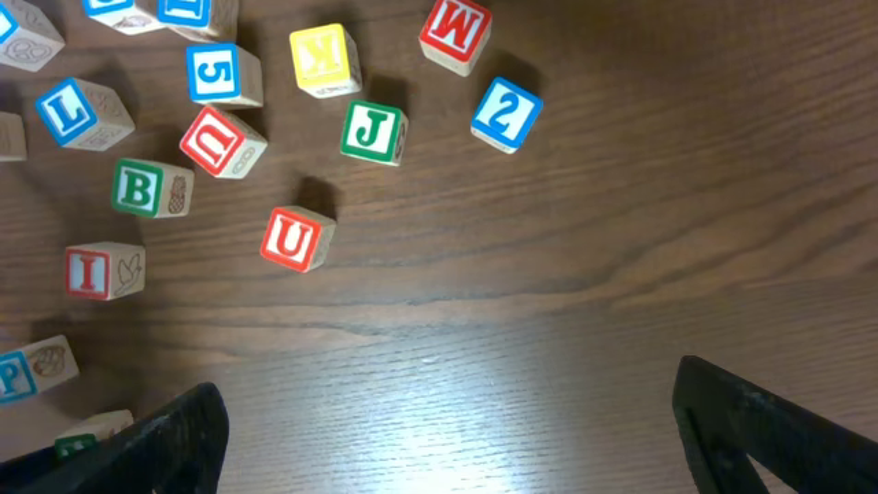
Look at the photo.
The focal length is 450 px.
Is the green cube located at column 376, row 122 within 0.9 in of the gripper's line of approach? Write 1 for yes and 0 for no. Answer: 0
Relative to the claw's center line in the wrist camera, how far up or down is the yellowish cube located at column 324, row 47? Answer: up by 2.7 in
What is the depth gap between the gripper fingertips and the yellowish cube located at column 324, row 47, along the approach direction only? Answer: 7.6 in
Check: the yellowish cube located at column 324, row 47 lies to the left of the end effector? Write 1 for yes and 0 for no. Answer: 1
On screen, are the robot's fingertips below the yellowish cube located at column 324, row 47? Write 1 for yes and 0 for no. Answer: 1
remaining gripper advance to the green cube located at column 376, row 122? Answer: 7.0 in
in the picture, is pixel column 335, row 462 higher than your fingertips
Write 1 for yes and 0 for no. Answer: 0
